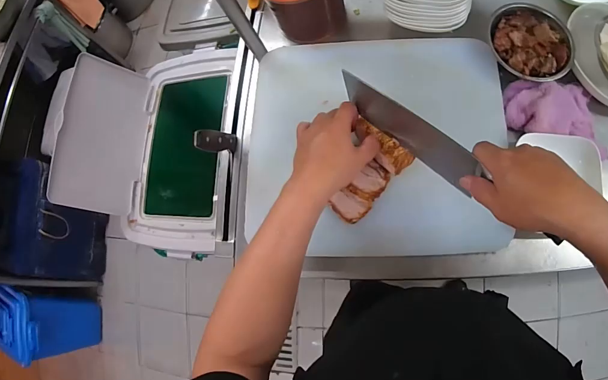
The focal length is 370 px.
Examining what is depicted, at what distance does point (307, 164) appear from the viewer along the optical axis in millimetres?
432

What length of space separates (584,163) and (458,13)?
30.9 centimetres

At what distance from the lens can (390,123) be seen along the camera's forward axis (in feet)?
1.50

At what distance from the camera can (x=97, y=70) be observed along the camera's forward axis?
0.83 metres

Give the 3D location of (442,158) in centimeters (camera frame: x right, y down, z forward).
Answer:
(16.6, -3.8, 42.3)

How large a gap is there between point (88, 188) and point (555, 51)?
104.1cm

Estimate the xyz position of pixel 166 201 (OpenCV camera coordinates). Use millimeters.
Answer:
(-399, 36, 1016)

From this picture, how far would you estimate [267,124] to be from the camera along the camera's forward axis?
0.58m

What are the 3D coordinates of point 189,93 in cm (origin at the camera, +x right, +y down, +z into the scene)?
(-32.0, -25.1, 94.6)

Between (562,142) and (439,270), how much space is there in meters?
0.26

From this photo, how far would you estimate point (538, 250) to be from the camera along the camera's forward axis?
460 mm

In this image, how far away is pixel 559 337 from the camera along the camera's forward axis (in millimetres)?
1131

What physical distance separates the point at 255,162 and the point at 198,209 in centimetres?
54.4

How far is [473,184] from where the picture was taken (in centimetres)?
32.9

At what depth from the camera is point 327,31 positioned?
2.034 feet

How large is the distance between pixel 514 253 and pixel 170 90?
0.89 m

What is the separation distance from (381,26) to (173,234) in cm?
63.3

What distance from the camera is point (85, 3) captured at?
4.661 ft
